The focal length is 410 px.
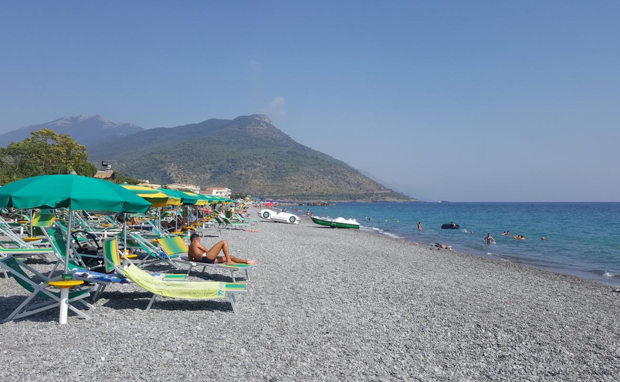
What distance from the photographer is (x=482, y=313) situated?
6410mm

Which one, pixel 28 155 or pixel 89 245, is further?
pixel 28 155

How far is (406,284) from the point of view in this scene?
825cm

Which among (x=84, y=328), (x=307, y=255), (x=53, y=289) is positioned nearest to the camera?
(x=84, y=328)

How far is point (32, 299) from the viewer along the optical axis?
561 centimetres

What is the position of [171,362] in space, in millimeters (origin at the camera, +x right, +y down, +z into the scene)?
(-1300, 1614, 3854)

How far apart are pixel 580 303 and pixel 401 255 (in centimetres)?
647

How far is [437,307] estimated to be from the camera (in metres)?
6.51

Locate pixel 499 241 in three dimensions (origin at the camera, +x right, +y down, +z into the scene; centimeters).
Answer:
(1122, 298, 2422)

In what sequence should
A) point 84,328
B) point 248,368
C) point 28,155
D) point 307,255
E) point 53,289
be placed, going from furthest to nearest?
point 28,155
point 307,255
point 53,289
point 84,328
point 248,368

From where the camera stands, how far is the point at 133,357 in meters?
3.91

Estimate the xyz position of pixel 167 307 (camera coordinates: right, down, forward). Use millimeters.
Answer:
(-1964, 1602, 5648)

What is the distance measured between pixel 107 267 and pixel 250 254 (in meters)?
5.72

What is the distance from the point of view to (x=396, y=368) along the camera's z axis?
4043 millimetres

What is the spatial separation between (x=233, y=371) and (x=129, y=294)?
3.13 meters

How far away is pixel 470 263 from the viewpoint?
13.1 metres

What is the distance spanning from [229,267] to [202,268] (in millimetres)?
1809

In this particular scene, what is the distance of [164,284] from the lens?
5.57 metres

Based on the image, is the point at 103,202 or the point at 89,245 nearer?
the point at 103,202

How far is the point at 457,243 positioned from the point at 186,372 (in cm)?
2130

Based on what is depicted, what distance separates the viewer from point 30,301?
5.25m

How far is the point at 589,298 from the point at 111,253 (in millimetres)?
9164

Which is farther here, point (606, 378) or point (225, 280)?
point (225, 280)
